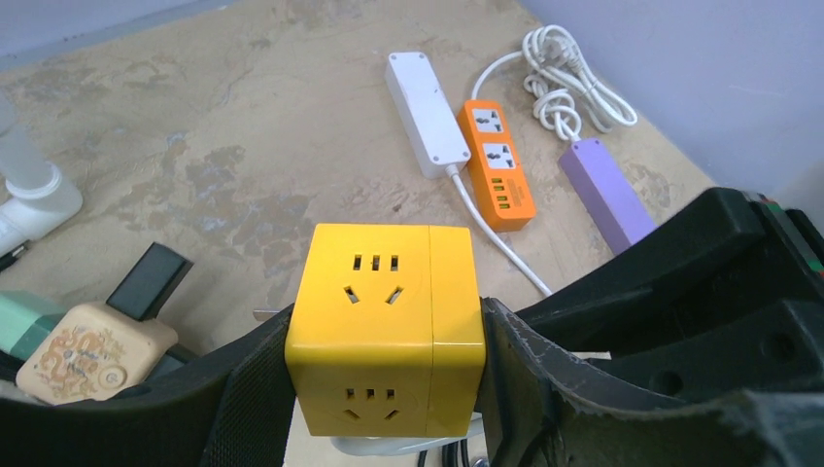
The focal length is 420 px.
In the real world, how wide is the white power strip at x=430, y=124, in centimetres? 5.4 cm
The orange power strip at x=496, y=170 — how wide is it in reality, in centimetres? 5.8 cm
Give the 3D distance separating the white power strip at x=430, y=124 and the yellow cube socket at x=387, y=349. Give it in centimetres. 37.5 cm
What does the yellow cube socket at x=387, y=349 measure across, in centimetres? 5.6 cm
The yellow cube socket at x=387, y=349 and the purple box at x=607, y=195: which of them is farther from the lens? the purple box
How long do you think the orange power strip at x=496, y=170 is, in centimetres? 16.1 cm
